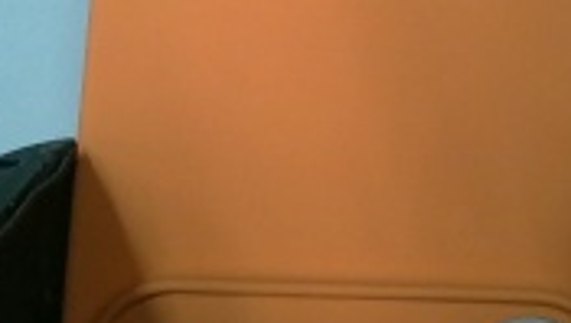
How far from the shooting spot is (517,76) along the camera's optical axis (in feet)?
0.311

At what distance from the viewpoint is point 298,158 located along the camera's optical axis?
94 mm

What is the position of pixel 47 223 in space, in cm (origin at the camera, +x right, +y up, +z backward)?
(-2.8, -0.7, -8.5)

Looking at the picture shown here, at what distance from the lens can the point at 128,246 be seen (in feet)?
0.303

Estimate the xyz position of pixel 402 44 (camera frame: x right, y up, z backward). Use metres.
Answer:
(0.016, 0.016, -0.095)

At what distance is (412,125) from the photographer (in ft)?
0.309

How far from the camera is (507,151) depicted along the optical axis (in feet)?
0.307

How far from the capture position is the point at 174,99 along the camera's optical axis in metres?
0.095

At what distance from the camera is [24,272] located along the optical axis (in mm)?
79

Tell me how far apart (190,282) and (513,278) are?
1.62 inches

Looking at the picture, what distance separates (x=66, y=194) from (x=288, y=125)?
0.099 feet

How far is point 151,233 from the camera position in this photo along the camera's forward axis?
0.093m

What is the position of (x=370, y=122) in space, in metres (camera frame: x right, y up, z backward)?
(0.011, 0.005, -0.094)

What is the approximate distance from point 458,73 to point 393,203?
0.020 metres

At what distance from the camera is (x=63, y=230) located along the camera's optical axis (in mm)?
91

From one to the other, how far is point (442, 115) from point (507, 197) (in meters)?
0.013

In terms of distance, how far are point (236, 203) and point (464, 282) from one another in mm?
31
